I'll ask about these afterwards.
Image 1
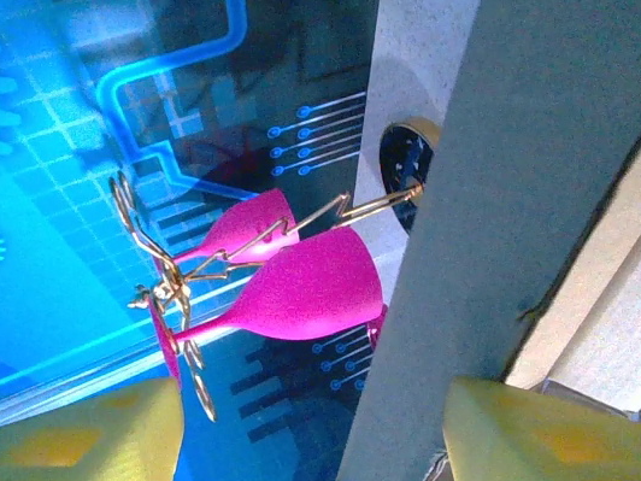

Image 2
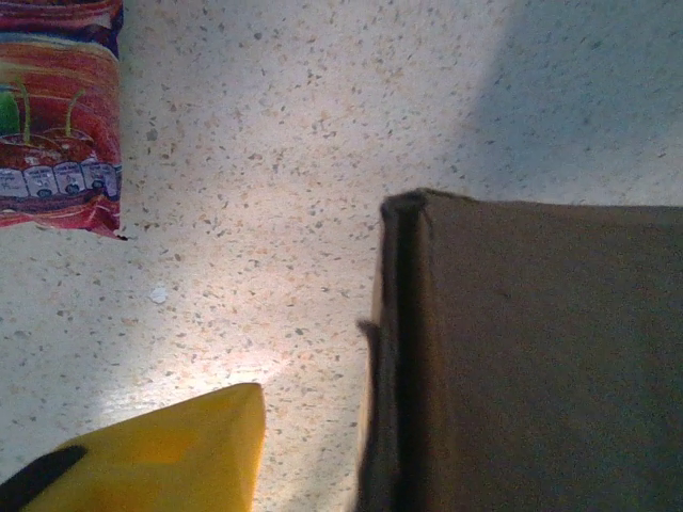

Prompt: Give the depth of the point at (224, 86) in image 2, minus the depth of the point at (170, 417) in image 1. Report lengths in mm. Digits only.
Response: 94

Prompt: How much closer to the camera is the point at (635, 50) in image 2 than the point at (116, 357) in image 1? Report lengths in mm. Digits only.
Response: 574

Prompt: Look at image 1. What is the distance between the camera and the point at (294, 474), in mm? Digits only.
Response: 771

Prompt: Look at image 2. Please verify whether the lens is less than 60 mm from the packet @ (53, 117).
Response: No.

